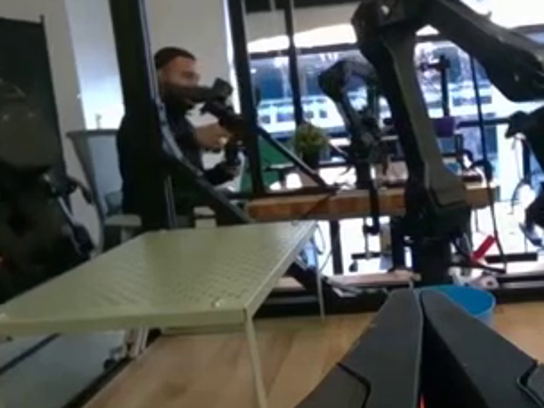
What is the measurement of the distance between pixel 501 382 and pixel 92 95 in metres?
3.83

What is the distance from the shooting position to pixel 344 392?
0.220 feet

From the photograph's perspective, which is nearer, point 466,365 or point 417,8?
point 466,365

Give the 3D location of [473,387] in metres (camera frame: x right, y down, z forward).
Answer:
(0.025, 0.023, 0.069)

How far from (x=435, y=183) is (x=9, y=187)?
1.528ft

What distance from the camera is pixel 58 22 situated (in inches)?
139.08

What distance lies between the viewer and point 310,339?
701 millimetres

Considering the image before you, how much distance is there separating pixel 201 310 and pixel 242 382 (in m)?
0.22

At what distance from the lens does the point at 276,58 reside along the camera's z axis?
4293mm

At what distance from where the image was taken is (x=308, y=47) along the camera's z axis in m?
4.40

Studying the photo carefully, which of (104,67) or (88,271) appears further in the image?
(104,67)

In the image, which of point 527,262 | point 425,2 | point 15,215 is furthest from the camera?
point 527,262

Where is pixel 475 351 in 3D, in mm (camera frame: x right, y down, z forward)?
(28, 20, 76)

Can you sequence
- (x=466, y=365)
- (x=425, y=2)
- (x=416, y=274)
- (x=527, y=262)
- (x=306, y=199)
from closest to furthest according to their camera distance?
1. (x=466, y=365)
2. (x=425, y=2)
3. (x=416, y=274)
4. (x=527, y=262)
5. (x=306, y=199)

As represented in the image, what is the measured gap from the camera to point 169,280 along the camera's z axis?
1.700 ft

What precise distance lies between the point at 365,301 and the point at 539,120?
12.95 inches

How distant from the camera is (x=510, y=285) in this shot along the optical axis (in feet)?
2.42

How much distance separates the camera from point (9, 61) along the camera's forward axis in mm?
3365

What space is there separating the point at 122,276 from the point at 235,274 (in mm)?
110

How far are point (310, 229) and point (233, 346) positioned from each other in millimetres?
172

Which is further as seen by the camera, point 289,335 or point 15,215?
point 289,335

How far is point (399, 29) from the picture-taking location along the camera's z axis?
74.2cm

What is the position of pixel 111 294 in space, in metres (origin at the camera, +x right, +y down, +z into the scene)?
(-0.125, 0.073, 0.495)
